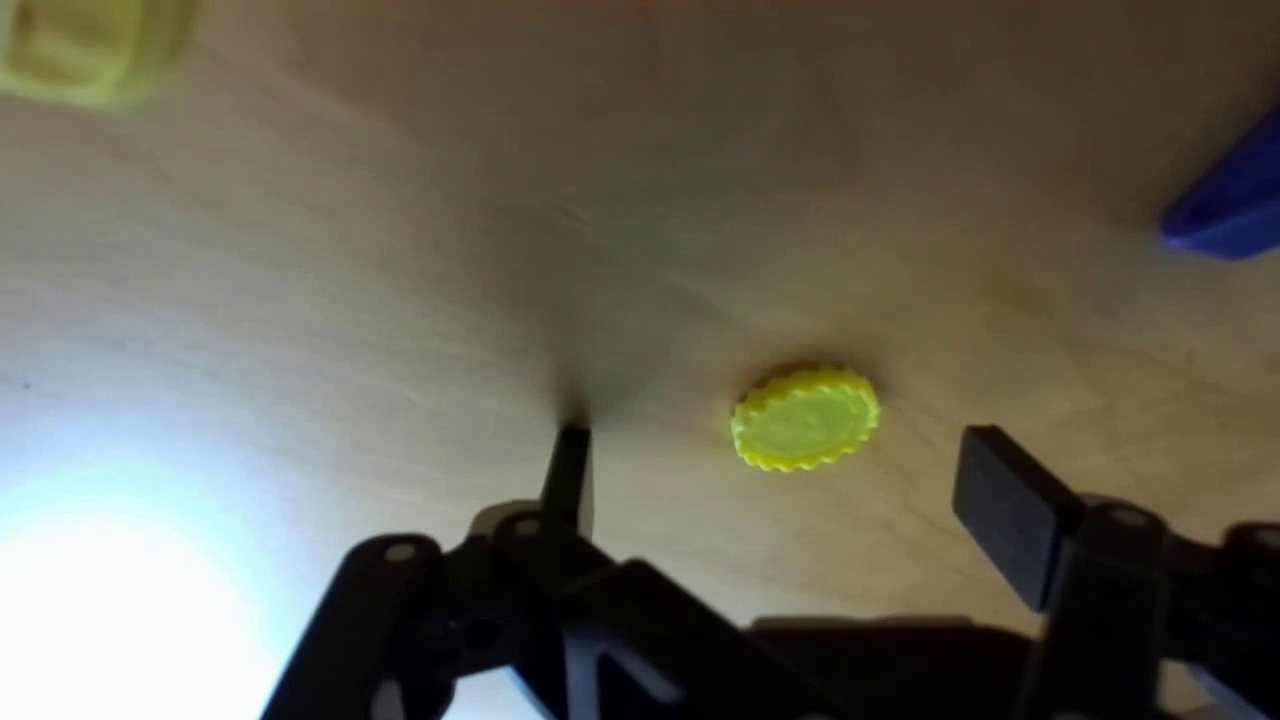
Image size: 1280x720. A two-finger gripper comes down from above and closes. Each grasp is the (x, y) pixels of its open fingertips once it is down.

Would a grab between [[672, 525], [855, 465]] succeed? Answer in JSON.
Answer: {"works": false, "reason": "misses"}

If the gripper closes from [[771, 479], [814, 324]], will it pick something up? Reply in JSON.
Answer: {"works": true}

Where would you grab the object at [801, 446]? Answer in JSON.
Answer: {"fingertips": [[682, 443], [906, 379]]}

